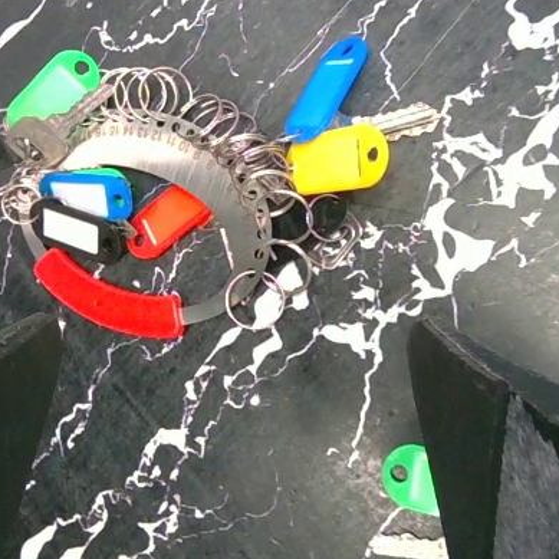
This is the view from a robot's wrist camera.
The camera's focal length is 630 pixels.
**Question:** Can I get the width of the yellow tag at pixel [336, 163] (centimeters)? No need to be exact.
**Answer:** About 2 cm

**Question:** How long is the yellow tag at pixel [336, 163] in actual size (centimeters)? No need to be exact.
**Answer:** About 4 cm

**Question:** How far is the yellow tag at pixel [336, 163] from where the picture was taken (centimeters)? No need to be exact.
**Answer:** About 22 cm

**Question:** How far away from the viewer does the blue tag at pixel [341, 65] sit (centimeters)? No need to be exact.
**Answer:** About 23 cm

**Question:** What's the span of the red-headed key at pixel [176, 213] along its longest direction (centimeters)? No need to be exact.
**Answer:** About 4 cm

